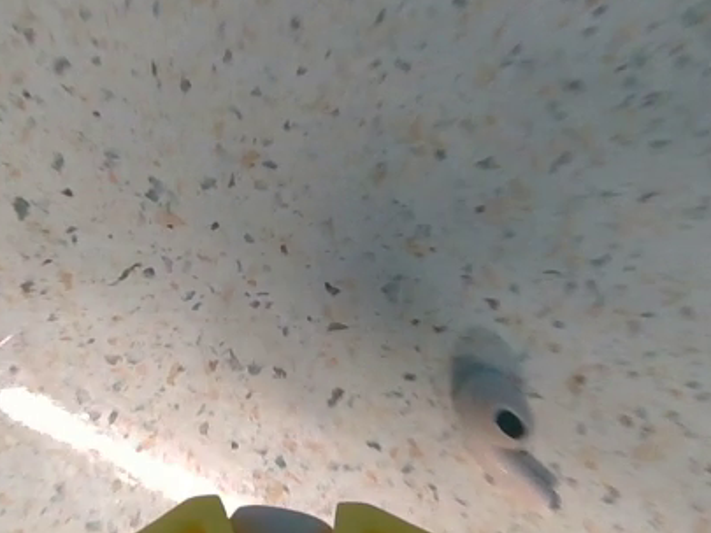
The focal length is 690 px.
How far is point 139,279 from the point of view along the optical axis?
13.3cm

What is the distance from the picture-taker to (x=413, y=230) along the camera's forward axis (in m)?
0.13

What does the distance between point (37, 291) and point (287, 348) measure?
5.1 cm

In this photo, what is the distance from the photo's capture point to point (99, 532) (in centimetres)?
13.9

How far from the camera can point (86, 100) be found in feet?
0.42

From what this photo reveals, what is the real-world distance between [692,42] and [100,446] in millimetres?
137

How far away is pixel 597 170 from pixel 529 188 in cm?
1.3

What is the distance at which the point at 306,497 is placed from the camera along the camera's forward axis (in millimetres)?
139

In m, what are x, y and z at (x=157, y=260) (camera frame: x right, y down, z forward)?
(-0.039, -0.001, 0.132)

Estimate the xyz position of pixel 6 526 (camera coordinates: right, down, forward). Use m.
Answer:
(-0.075, 0.056, 0.138)

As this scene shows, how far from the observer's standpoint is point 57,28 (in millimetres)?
126

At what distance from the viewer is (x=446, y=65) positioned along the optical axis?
0.13 meters

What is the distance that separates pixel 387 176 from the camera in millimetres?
132

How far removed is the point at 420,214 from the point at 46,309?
0.08 meters

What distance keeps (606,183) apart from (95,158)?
0.10 m

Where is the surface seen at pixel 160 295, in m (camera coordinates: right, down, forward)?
(-0.039, 0.006, 0.133)

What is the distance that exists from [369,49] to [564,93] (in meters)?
0.04

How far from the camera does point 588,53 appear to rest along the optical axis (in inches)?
5.17
